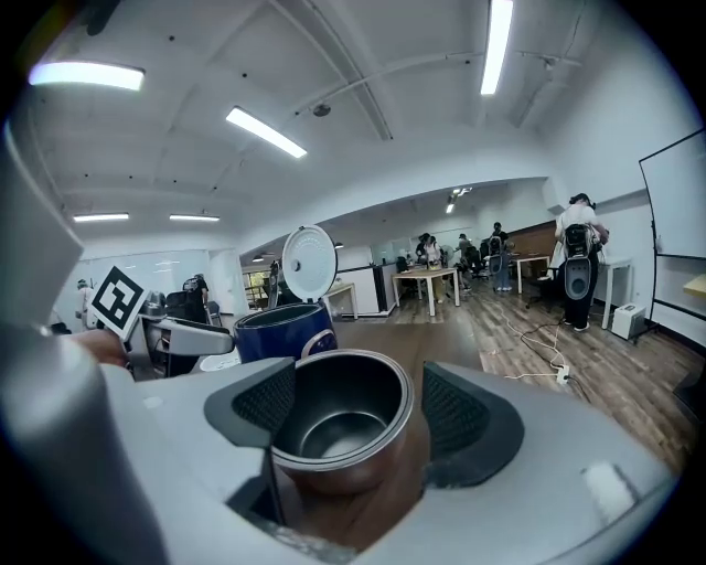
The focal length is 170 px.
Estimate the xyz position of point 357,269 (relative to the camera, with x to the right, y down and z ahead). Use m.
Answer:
(0.029, -0.200, 3.131)

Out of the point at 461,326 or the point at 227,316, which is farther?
the point at 227,316

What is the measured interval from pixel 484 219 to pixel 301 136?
5.025 m

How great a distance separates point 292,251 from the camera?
1.987ft

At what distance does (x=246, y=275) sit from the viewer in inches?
207.06

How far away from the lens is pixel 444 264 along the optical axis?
343.7cm

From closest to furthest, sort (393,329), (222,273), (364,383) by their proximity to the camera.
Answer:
(364,383), (393,329), (222,273)

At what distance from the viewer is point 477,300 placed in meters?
2.856

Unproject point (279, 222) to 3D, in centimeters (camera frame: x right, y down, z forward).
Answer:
(-193.3, -146.2, 385.3)

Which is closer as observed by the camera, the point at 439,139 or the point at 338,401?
the point at 338,401

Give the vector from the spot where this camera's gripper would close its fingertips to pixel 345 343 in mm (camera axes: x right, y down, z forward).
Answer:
(-36, 204, 543)

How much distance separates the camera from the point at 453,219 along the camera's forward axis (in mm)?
4469

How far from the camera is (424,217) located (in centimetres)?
481.5

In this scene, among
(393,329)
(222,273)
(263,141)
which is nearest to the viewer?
(393,329)

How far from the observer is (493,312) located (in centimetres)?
217.0

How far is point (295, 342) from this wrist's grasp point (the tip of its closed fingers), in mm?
286

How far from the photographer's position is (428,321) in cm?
243.8

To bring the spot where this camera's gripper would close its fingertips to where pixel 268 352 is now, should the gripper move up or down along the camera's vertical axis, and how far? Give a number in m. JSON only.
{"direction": "down", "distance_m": 0.110}

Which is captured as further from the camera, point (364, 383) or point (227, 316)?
point (227, 316)

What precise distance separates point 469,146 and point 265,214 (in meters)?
4.826

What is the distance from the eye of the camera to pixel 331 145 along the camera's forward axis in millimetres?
2738

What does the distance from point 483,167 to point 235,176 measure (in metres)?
5.039

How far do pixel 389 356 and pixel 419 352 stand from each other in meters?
0.097

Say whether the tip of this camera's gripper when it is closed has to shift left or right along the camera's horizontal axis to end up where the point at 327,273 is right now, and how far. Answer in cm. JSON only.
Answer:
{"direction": "left", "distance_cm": 8.8}

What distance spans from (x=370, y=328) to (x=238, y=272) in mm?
5633

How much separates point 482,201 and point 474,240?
46.14 inches

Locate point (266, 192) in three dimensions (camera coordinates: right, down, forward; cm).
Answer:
(-241.7, -236.0, 385.3)
